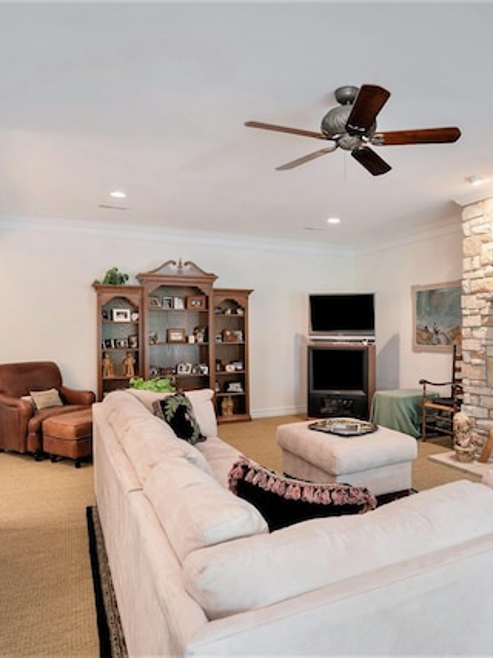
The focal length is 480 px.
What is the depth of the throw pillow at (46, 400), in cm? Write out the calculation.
Endpoints: (31, 402), (60, 396)
Physical size ≈ 30.3 cm
Size in the image = sqrt((60 - 31)^2 + (402 - 396)^2) = 30 px
Distance = focal length * physical size / size in the image = 480 * 30.3 / 30 = 484.8 cm
